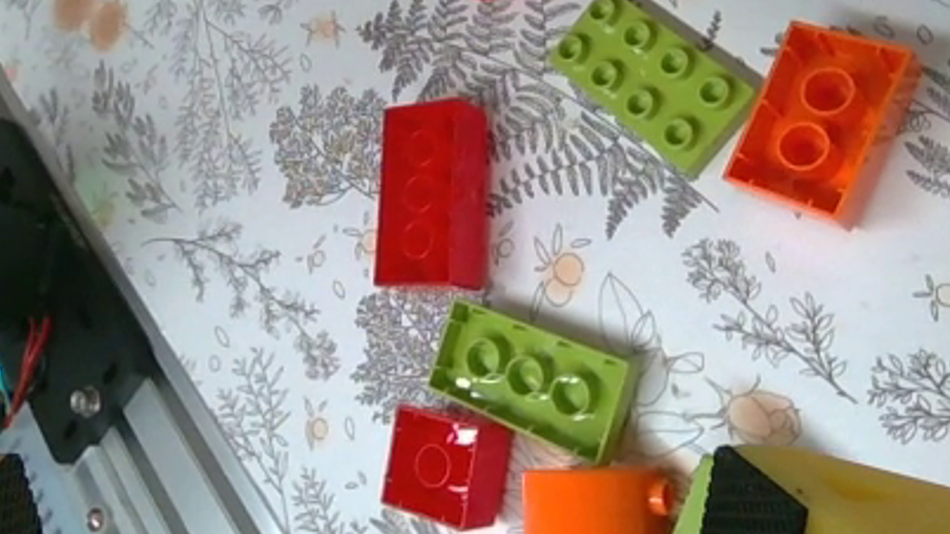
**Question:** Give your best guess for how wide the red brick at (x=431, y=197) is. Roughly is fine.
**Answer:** 4cm

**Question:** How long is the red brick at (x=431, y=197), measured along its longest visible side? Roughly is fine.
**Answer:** 6cm

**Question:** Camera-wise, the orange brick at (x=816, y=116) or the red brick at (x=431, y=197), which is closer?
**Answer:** the orange brick

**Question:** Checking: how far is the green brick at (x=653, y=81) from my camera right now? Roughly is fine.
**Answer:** 29cm

